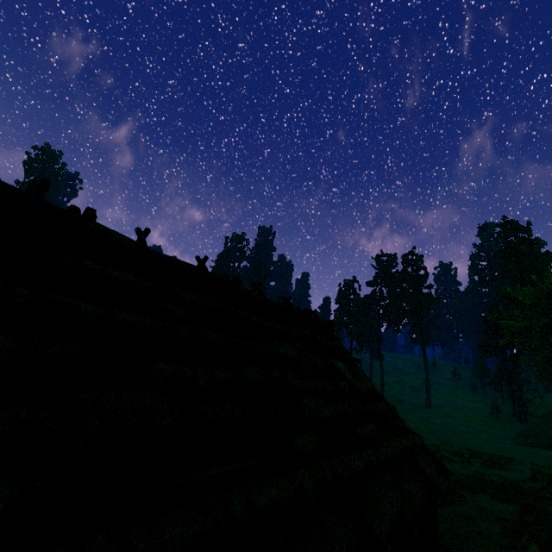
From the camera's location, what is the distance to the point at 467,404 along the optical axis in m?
64.5

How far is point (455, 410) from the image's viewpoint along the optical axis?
5797cm

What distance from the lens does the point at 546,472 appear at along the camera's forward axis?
2319cm

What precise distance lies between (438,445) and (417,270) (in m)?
48.5

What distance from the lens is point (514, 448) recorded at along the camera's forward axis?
32.4 meters

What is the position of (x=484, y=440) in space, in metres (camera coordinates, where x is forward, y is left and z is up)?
(34.97, -26.39, -20.82)

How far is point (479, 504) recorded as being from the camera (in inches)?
520

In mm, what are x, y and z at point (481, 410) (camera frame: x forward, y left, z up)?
(58969, -43950, -28839)

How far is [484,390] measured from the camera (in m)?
74.0

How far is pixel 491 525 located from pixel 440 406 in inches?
2346

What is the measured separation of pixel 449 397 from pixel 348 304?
34944mm

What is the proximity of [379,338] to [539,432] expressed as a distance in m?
31.8

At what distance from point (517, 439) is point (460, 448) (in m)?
14.5

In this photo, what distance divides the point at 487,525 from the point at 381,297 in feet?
209

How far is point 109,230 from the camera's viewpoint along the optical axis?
18.0 ft

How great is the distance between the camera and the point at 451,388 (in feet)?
256

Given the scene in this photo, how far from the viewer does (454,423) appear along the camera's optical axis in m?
43.8

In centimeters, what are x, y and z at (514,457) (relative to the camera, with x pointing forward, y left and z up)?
(2794, -2414, -1838)
